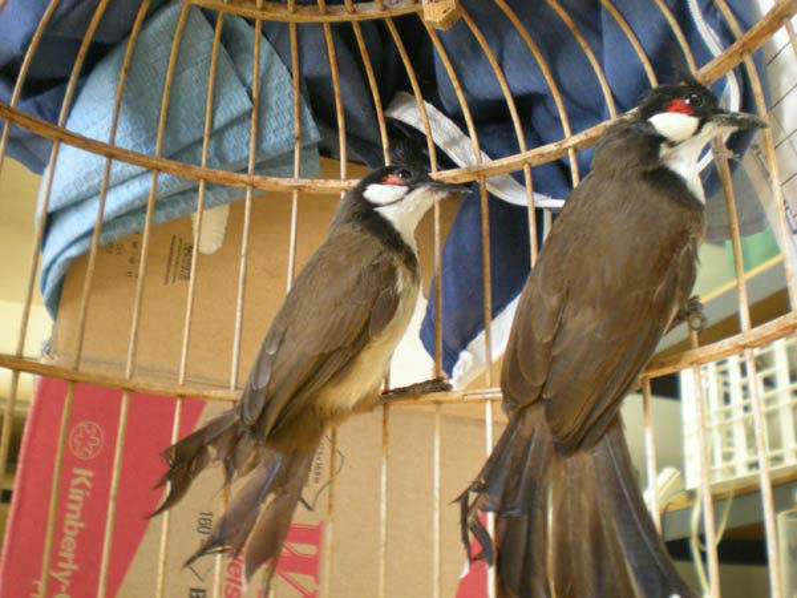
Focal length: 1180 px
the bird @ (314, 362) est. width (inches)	2.6
